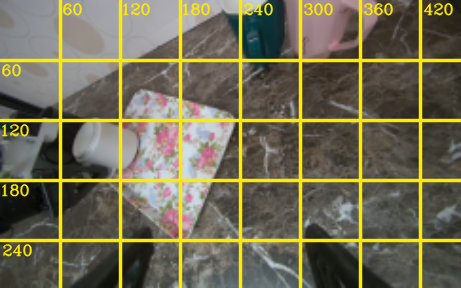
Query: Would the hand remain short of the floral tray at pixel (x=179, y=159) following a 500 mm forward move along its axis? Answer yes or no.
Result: no
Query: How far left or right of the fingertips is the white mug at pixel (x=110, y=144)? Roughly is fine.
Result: 223 mm left.
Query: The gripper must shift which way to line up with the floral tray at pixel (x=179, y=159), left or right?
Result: left
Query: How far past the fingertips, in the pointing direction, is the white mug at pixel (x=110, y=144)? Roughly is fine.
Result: Approx. 210 mm.
